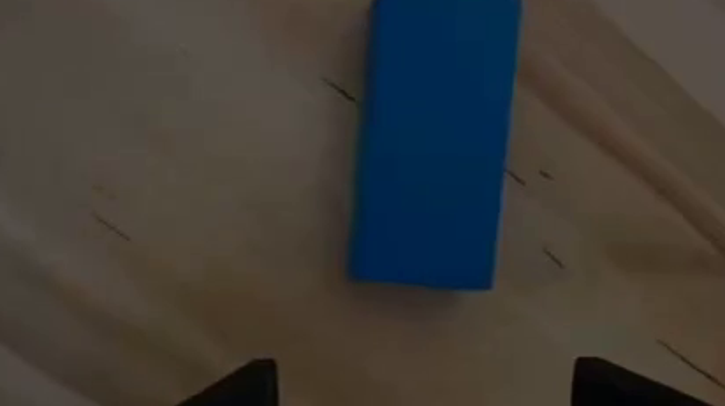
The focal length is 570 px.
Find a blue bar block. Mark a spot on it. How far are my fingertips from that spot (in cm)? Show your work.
Where the fingertips would meet: pixel (429, 380), depth ≈ 11.0 cm
Blue bar block: pixel (437, 130), depth ≈ 10.8 cm
Forward = object depth − fingertip depth = 10.8 − 11.0 = -0.2 cm
Right of the fingertips ≈ 0.1 cm
Down from the fingertips ≈ -4.8 cm
Straight-line distance = √(forward² + right² + down²) = √((-0.2)² + 0.1² + (-4.8)²) = 4.8 cm
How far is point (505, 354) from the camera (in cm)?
13.1
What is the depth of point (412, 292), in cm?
12.6
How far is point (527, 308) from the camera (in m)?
0.131
